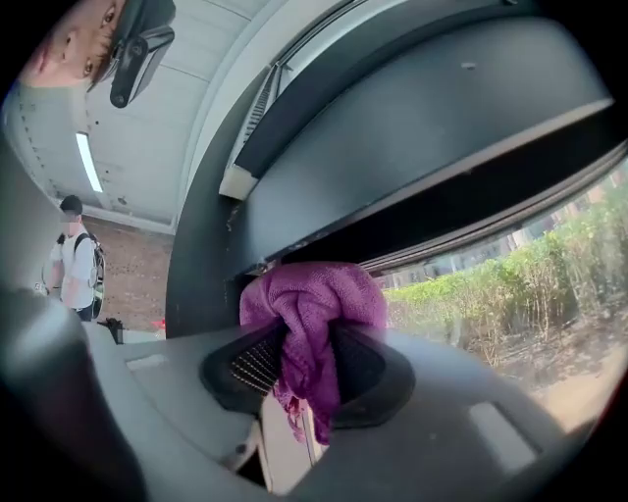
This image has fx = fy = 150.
distance from camera to the cloth @ (311,315): 7 centimetres
the surface at (279,154) distance from lens: 10 centimetres
the surface at (276,179) distance from the cloth @ (311,315): 9 centimetres
more remote of the surface at (318,374) and the surface at (276,179): The surface at (276,179)
distance from camera to the surface at (305,126): 9 centimetres
